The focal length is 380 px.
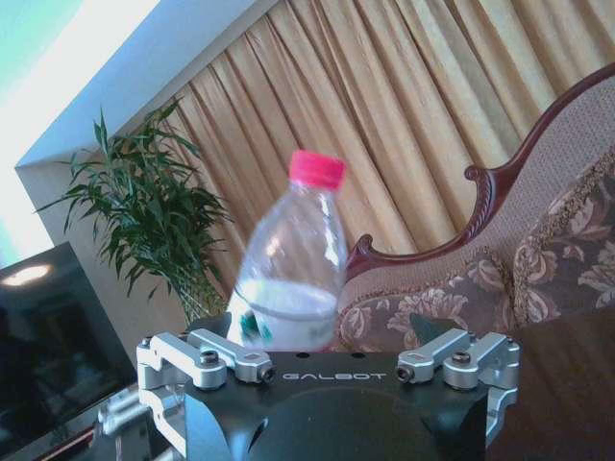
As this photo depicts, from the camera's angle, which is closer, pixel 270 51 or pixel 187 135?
pixel 270 51

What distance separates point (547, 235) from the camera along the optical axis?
1.247 metres

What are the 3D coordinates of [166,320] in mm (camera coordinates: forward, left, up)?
(2886, 1050, -677)

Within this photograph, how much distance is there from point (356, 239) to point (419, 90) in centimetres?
94.8

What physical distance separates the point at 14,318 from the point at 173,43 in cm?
174.2

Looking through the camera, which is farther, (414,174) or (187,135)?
(187,135)

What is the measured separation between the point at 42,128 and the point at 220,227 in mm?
1240

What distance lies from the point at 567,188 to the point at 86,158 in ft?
9.797

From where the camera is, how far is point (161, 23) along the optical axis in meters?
1.837

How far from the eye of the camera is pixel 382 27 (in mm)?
2063

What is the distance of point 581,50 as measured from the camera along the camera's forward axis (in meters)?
1.755

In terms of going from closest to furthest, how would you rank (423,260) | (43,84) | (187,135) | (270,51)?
(423,260), (43,84), (270,51), (187,135)

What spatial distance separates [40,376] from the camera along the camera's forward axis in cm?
203.2

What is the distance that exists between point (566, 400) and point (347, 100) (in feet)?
6.947

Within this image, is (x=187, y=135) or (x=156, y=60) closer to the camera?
(x=156, y=60)

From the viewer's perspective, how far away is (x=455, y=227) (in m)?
2.116

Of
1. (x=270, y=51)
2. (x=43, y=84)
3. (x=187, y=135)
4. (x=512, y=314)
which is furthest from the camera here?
(x=187, y=135)

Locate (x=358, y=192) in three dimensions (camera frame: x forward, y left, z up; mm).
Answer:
(2343, -346, 249)

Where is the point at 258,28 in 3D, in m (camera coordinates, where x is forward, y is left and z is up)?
(2.358, 0.279, 1.290)

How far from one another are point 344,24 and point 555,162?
1403 millimetres

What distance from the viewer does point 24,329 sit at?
2.050 m

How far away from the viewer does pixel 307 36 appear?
7.357 ft

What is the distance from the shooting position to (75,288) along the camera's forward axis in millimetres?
2230
